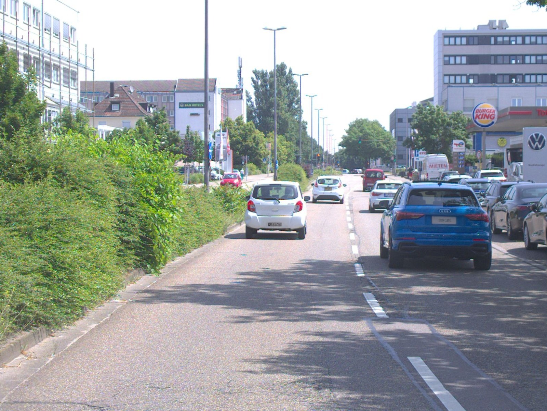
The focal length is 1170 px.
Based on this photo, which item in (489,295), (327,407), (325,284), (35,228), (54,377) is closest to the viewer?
(327,407)

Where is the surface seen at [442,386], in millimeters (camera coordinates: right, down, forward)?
(1345, 1426, 9367)

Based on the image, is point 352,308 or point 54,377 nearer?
point 54,377

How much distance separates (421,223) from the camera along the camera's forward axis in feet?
66.3

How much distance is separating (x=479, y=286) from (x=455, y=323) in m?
4.95

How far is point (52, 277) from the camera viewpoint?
1151 centimetres

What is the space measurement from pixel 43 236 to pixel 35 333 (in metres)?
1.16

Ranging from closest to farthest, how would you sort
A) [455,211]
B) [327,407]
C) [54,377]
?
[327,407] → [54,377] → [455,211]

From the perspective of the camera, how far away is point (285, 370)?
992cm

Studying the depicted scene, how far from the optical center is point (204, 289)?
17.3 m

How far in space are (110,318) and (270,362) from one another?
3.56 metres

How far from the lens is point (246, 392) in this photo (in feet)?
29.0

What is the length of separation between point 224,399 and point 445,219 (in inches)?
471

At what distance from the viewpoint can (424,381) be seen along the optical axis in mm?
9595

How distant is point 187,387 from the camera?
9.01 meters

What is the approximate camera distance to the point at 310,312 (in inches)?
567

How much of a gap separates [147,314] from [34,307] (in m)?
3.92

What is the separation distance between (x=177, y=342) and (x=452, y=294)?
6.71 m

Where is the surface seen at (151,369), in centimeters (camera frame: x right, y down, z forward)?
(-103, 137, 989)

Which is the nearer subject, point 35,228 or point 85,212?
point 35,228

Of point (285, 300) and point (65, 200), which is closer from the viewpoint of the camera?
point (65, 200)

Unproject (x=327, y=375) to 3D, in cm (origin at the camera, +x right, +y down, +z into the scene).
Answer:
(45, 140, 974)

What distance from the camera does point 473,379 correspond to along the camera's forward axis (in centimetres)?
972
